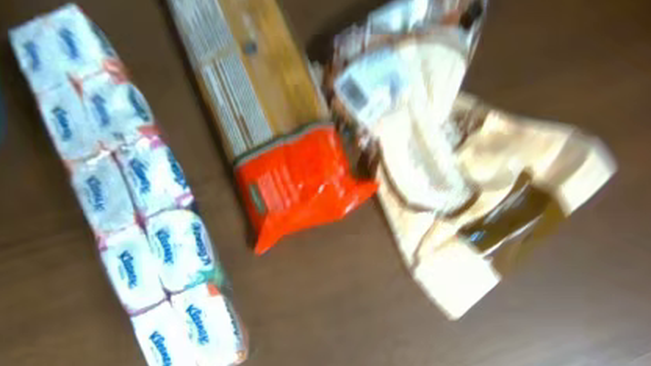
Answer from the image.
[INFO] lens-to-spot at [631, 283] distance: 38.1cm
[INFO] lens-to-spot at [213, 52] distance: 38.1cm
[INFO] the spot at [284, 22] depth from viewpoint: 39.1cm
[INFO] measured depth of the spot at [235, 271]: 37.0cm
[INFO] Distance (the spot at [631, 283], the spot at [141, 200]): 34.9cm
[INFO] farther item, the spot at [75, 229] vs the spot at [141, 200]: the spot at [75, 229]
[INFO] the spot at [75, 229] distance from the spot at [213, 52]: 17.1cm
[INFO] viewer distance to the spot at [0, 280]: 36.0cm
